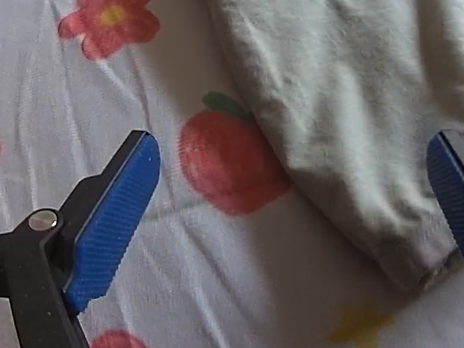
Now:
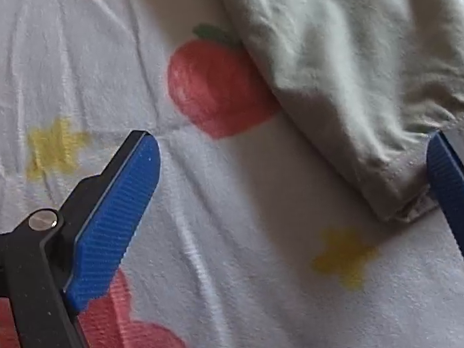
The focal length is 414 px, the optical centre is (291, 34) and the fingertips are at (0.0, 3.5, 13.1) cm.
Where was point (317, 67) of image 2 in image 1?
[330, 143]
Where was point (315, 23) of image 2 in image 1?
[326, 93]
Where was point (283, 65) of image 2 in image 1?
[295, 144]
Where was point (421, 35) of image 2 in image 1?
[436, 97]
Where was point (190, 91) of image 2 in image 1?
[203, 166]
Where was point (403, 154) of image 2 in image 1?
[420, 225]
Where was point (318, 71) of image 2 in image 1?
[330, 148]
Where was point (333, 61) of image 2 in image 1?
[345, 134]
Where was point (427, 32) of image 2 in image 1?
[442, 94]
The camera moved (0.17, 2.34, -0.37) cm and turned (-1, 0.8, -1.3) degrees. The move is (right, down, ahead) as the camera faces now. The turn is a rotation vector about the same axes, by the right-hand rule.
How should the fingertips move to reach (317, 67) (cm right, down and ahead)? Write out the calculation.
In image 1: (330, 143)
Lens distortion: small
Without the rotation = (330, 143) rotated by (1, -0.8, 1.3) degrees = (322, 136)
Disparity in y = 136 − 67 = 69 px
Pixels from centre = 136 − 34 = 102 px
Depth = (focal length × move down − pixels from centre × move ahead) / disparity = (414 × 2.34 − 102 × (-0.37)) / 69 = (968.76 − (-37.74)) / 69 = 1006.5 / 69 = 14.6 cm
Right of the camera = (x − centre x) × depth / focal length = (317 − 291) × 14.6 / 414 = 0.9 cm
Down from the camera = (y − centre y) × depth / focal length = (67 − 34) × 14.6 / 414 = 1.2 cm
Offset = (right, down, depth) − fingertips = (0.9, 1.2, 14.6) − (0.0, 3.5, 13.1) = (0.9, -2.3, 1.5) cm
Between the fingers? no
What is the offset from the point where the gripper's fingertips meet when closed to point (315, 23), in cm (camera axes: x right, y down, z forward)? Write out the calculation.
In image 1: (326, 93)
Lens distortion: small
Without the rotation = (326, 93) rotated by (1, -0.8, 1.3) degrees = (319, 86)
Disparity in y = 86 − 23 = 63 px
Pixels from centre = 86 − 34 = 52 px
Depth = (focal length × move down − pixels from centre × move ahead) / disparity = (414 × 2.34 − 52 × (-0.37)) / 63 = (968.76 − (-19.24)) / 63 = 988 / 63 = 15.7 cm
Right of the camera = (x − centre x) × depth / focal length = (315 − 291) × 15.7 / 414 = 0.9 cm
Down from the camera = (y − centre y) × depth / focal length = (23 − 34) × 15.7 / 414 = -0.4 cm
Offset = (right, down, depth) − fingertips = (0.9, -0.4, 15.7) − (0.0, 3.5, 13.1) = (0.9, -3.9, 2.6) cm
Between the fingers? no
